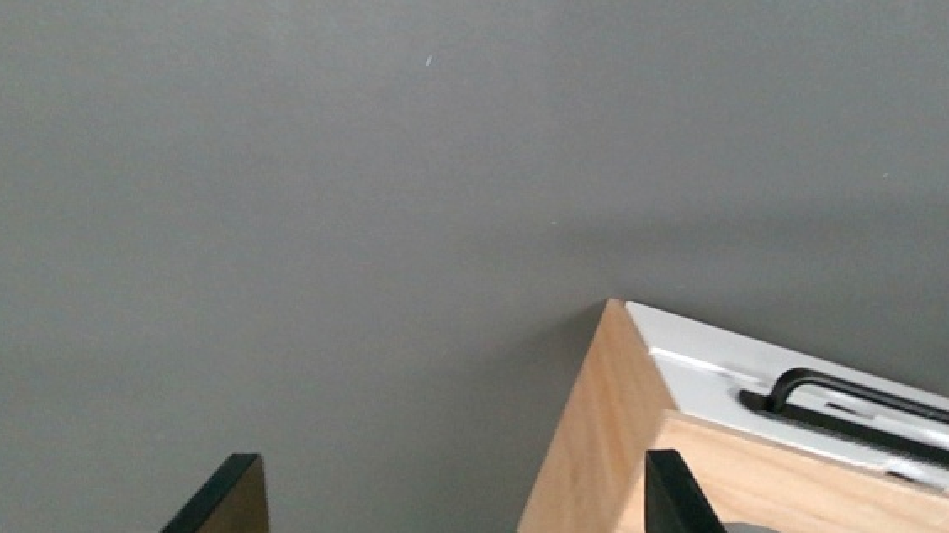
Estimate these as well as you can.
* **the box at pixel column 604, row 510 distance from fingertips:** 292 millimeters
* **forward reach from the gripper tips to the handle at pixel column 892, row 401:** 268 millimeters
* **L/R of the handle at pixel column 892, row 401 w.r.t. gripper:** Right
